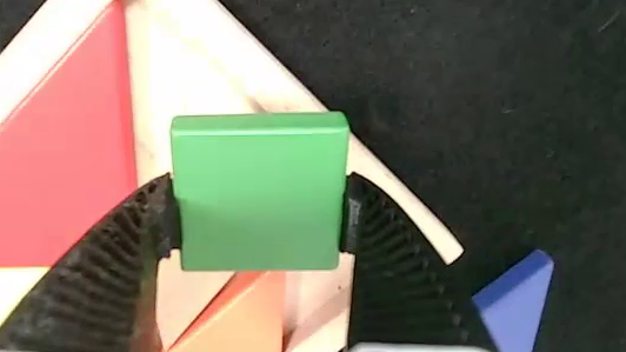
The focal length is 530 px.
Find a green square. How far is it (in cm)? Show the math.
Position in the image: (258, 179)
Edges: (172, 193), (344, 190)
Size in the image = sqrt((344 - 172)^2 + (193 - 190)^2) = 172 px
Physical size ≈ 3.8 cm
Depth = focal length * physical size / size in the image = 530 * 3.8 / 172 = 11.7 cm
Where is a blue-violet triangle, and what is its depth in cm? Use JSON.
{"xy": [514, 296], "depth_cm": 14.8}
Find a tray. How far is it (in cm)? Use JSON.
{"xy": [213, 31], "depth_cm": 12.5}
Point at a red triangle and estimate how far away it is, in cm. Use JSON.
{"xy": [44, 168], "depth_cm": 13.3}
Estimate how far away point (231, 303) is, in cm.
14.3
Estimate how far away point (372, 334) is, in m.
0.08
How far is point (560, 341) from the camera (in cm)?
16.6
